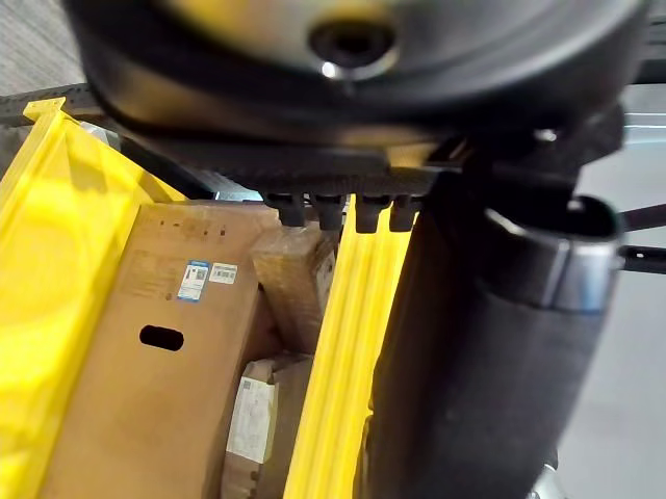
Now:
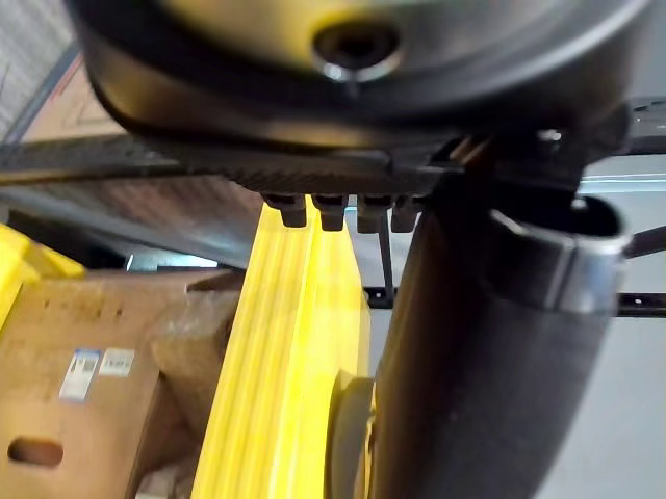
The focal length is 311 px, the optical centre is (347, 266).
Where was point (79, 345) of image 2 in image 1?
[192, 258]
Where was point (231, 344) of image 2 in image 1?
[339, 252]
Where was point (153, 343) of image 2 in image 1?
[254, 259]
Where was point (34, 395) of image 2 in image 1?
[158, 294]
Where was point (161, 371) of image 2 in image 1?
[260, 283]
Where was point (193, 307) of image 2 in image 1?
[285, 232]
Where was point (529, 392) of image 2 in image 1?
on the gripper
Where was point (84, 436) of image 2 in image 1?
[199, 329]
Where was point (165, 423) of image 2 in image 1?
[262, 326]
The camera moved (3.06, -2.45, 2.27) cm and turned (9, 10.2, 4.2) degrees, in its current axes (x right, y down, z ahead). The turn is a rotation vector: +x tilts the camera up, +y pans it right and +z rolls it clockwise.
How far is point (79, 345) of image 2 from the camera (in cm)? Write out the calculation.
Match in image 1: (192, 258)
Lens distortion: small
Without the rotation = (192, 258) rotated by (-9, -10.2, -4.2) degrees = (114, 324)
Disparity in x = 114 - 79 = 35 px
Pixels from centre = 114 - 347 = -233 px
Depth = (focal length * move right - pixels from centre * move ahead) / disparity = (311 * 3.06 - (-233) * 2.27) / 35 = (951.66 - (-528.91)) / 35 = 1480.57 / 35 = 42.3 cm
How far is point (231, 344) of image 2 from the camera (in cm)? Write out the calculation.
Match in image 1: (339, 252)
Lens distortion: small
Without the rotation = (339, 252) rotated by (-9, -10.2, -4.2) degrees = (283, 304)
Disparity in x = 283 - 231 = 52 px
Pixels from centre = 283 - 347 = -64 px
Depth = (focal length * move right - pixels from centre * move ahead) / disparity = (311 * 3.06 - (-64) * 2.27) / 52 = (951.66 - (-145.28)) / 52 = 1096.94 / 52 = 21.1 cm
